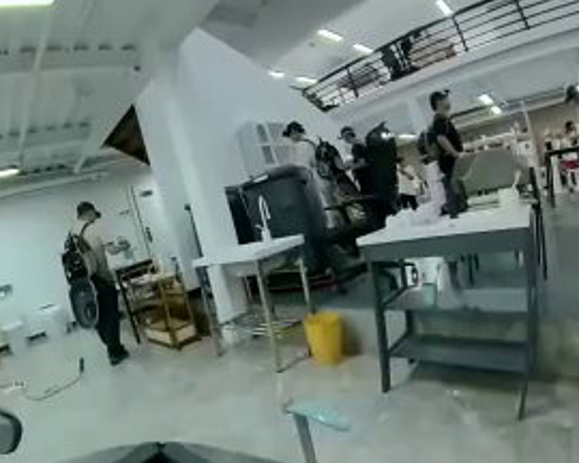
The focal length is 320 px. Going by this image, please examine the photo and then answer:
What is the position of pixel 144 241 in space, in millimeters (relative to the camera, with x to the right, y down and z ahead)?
(-2434, 124, 5191)

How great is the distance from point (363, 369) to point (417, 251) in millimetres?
825

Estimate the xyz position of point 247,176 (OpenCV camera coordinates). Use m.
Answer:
(-0.500, -0.691, 4.139)

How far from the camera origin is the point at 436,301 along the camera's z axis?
1509 millimetres

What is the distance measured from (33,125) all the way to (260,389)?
382.5 cm

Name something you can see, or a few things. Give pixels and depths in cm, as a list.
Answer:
- handle (307,427): 45.2 cm

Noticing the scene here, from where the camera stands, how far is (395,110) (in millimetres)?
7413

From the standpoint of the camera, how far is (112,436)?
1365mm

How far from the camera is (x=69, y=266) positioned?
2.454 m

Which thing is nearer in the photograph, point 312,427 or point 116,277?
point 312,427

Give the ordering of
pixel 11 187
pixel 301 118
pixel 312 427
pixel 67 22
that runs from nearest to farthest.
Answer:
pixel 312 427 → pixel 67 22 → pixel 11 187 → pixel 301 118

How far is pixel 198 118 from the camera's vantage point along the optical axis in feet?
8.687

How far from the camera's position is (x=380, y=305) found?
1571 mm

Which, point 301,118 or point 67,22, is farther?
point 301,118

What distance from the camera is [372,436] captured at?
125.2 cm

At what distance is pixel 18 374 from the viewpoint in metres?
2.418

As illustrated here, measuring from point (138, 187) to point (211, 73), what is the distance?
229.1 centimetres

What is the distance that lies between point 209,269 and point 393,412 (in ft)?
5.708
